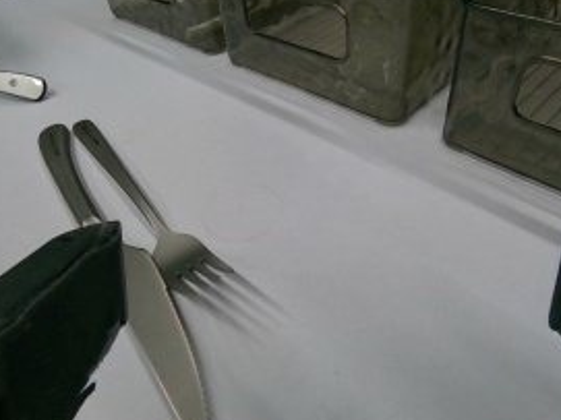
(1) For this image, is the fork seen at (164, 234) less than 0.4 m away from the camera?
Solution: Yep
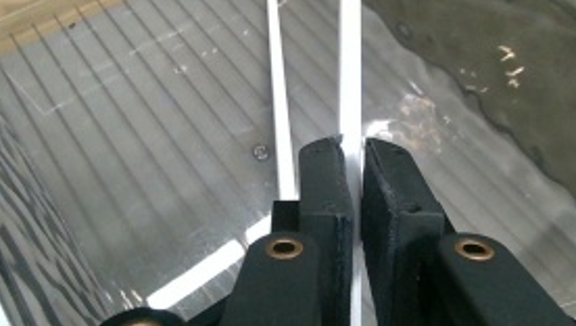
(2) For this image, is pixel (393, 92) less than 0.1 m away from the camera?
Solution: Nope
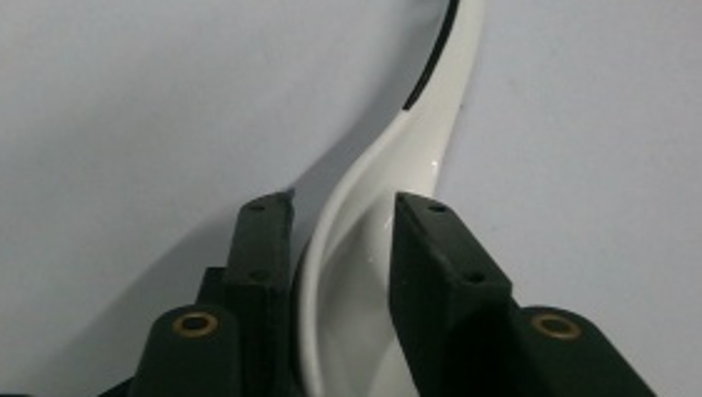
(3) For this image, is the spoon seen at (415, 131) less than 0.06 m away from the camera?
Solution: Nope
